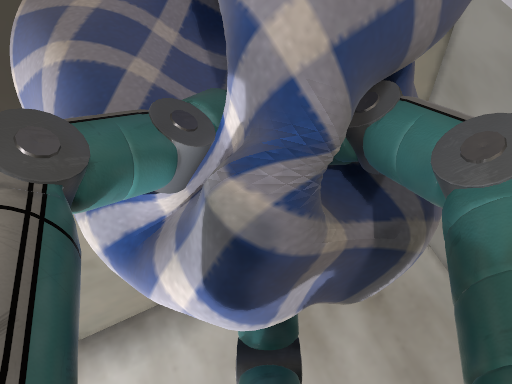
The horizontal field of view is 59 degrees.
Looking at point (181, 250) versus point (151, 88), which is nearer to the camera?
point (181, 250)

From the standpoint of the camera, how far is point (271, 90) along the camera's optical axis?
0.088 m

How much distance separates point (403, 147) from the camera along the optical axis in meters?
0.091

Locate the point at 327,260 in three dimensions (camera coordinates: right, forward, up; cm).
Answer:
(1.7, 10.7, -1.6)

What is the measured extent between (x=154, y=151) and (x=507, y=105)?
1908mm

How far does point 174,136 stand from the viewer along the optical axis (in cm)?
9.8

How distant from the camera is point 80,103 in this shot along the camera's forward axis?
0.144 metres

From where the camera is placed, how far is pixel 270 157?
85 millimetres

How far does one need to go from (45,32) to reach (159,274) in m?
0.112

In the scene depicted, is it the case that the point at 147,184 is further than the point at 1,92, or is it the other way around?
the point at 1,92

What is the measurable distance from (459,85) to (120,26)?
2.011m

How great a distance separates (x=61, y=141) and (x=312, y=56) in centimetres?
4.7

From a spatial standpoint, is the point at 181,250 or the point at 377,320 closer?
the point at 181,250

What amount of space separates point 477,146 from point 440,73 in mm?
2145

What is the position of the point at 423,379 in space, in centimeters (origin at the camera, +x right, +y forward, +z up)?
(88.4, 241.1, -98.9)

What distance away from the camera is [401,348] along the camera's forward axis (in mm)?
2499

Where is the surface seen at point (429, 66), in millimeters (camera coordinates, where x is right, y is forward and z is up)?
(744, 1961, 538)

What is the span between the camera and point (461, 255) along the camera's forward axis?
0.223 feet

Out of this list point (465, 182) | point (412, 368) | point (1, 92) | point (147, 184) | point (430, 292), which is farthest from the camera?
point (430, 292)

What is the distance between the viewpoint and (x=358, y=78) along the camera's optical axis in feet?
0.298

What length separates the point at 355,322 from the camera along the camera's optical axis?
8.506 ft

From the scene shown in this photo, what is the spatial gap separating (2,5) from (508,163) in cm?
47.1

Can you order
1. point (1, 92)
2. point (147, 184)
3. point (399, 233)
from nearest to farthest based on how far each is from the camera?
point (147, 184), point (399, 233), point (1, 92)
